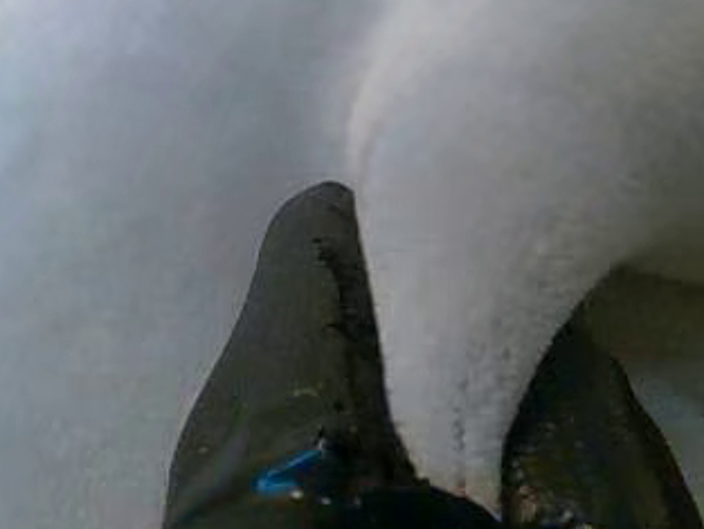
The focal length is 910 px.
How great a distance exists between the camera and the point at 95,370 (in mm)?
94

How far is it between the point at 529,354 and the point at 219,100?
0.06m

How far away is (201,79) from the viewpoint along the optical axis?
0.11 meters

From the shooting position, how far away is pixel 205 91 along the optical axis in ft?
0.35

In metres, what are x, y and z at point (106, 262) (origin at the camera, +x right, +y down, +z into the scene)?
(-0.027, 0.000, 0.100)

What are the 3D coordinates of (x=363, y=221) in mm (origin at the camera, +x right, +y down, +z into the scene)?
(1, -3, 71)

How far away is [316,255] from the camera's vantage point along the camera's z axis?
2.75 inches

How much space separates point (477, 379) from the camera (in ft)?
0.21

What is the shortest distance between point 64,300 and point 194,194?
0.060 ft

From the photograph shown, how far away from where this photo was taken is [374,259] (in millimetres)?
70

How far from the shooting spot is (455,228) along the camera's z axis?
6.9 cm

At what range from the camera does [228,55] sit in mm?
107

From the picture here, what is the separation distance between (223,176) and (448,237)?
0.136 ft

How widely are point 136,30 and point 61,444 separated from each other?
0.05 m

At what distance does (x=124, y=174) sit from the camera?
0.10m

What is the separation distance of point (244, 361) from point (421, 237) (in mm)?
16

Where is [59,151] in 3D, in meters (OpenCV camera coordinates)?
(-0.035, -0.013, 0.106)
